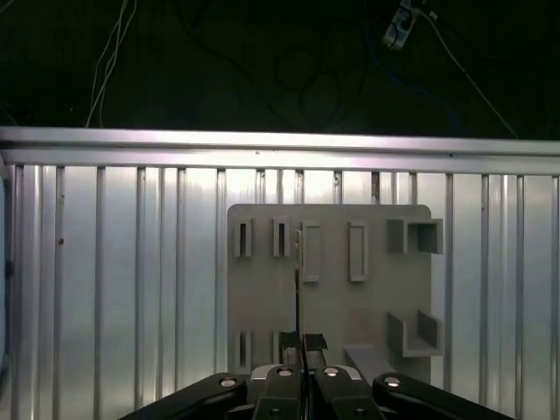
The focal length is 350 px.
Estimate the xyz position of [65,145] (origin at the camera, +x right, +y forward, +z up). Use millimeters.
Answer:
(-213, 342, 69)

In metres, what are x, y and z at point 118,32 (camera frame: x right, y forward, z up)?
(-0.546, 1.171, 0.623)

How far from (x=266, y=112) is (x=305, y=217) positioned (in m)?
0.925

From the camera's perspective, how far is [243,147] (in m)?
0.354

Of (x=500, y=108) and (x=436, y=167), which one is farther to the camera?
(x=500, y=108)

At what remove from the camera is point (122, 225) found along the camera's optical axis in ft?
1.131

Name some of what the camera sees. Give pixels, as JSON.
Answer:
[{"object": "ram", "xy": [298, 279]}]

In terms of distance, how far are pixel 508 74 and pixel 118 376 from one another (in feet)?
4.970

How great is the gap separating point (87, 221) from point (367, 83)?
43.92 inches

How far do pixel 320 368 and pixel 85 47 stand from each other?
1.391m

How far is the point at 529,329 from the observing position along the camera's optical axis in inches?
14.46

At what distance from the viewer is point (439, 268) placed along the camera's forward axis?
1.187ft

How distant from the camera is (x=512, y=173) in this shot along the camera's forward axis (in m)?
0.368

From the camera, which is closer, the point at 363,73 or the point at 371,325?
the point at 371,325

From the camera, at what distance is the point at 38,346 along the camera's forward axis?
1.113 feet

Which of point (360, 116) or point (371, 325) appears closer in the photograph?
point (371, 325)

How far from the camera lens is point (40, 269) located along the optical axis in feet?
1.115

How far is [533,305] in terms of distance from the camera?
14.48 inches
